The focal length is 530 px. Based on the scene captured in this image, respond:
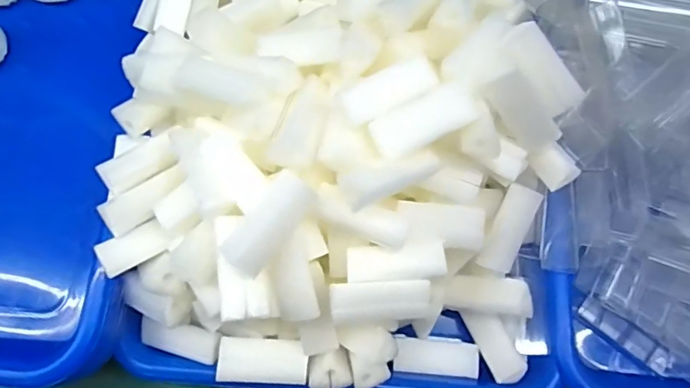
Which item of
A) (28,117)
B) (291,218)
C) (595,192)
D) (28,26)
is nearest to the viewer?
(291,218)

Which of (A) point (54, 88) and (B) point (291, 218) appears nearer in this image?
(B) point (291, 218)

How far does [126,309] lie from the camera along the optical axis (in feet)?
0.94

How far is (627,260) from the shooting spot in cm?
28.9

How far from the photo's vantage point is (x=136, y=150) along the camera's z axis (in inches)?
10.41

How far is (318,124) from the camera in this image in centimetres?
23.7

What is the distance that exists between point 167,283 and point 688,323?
26.2cm

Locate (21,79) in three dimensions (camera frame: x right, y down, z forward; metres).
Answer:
(-0.255, -0.090, 0.410)

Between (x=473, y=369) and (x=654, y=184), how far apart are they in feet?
0.45

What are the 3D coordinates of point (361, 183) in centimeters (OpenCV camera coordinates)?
(0.7, -0.5, 21.9)

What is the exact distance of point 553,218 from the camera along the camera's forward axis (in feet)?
0.95

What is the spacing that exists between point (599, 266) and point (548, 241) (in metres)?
0.04

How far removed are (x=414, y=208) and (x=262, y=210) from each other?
71 mm

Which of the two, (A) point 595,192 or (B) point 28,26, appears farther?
(B) point 28,26

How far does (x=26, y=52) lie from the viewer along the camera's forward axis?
39.8 cm

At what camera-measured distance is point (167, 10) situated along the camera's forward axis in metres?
0.29

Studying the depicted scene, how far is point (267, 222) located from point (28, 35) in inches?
11.62

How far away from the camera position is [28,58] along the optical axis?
402 millimetres

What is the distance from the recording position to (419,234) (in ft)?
0.81

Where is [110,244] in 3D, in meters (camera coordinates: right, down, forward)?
(-0.113, 0.024, 0.259)

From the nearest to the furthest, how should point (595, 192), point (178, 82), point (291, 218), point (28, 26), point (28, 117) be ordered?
point (291, 218) → point (178, 82) → point (595, 192) → point (28, 26) → point (28, 117)

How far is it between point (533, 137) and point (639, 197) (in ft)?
0.27

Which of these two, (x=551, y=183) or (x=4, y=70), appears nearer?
(x=551, y=183)
